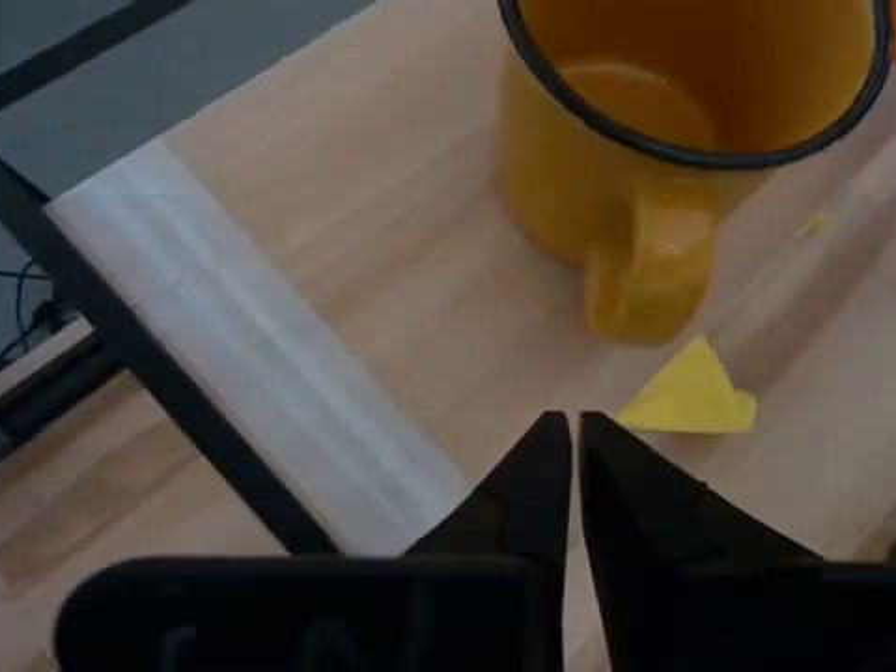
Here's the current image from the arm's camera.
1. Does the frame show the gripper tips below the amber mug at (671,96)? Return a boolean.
True
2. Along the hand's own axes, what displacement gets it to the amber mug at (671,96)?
Right 5.1cm, up 6.7cm, forward 18.5cm
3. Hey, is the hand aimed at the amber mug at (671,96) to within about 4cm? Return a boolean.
False
